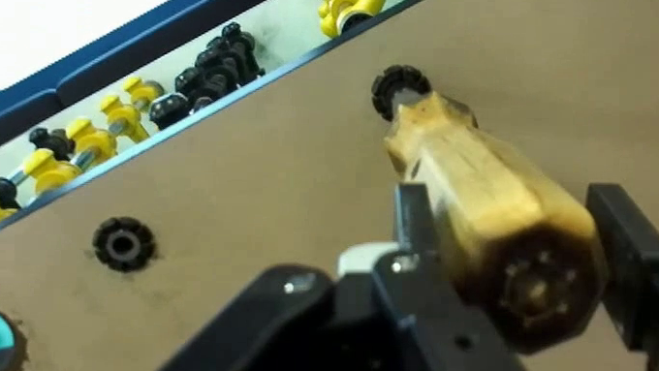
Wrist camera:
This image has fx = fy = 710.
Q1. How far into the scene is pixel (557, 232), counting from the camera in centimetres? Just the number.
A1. 14

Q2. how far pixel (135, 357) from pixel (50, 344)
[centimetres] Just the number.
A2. 4

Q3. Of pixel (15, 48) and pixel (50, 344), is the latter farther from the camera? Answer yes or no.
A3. no

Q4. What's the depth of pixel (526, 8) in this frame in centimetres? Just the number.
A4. 31

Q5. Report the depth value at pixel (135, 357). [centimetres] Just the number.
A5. 35

